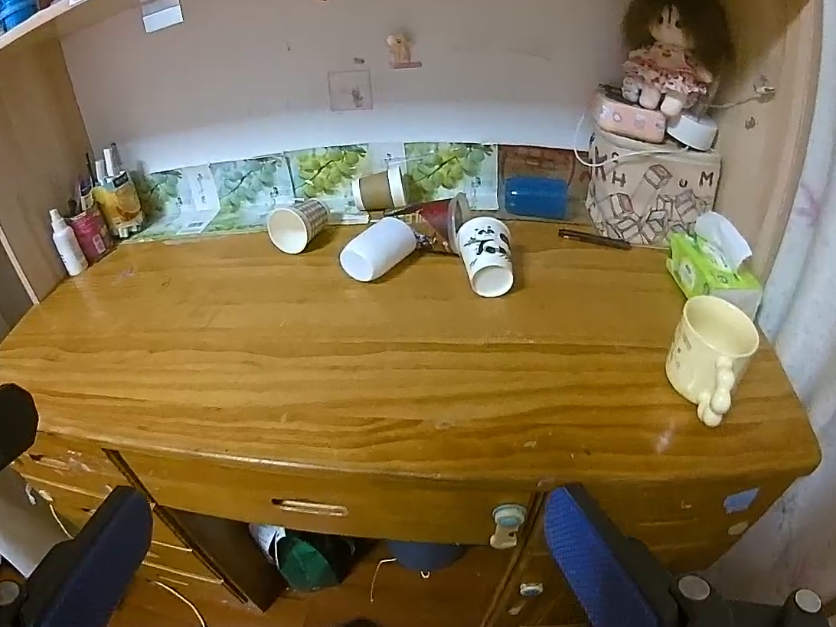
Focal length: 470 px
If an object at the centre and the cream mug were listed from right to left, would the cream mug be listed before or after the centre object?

before

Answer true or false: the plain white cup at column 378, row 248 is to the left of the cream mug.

true

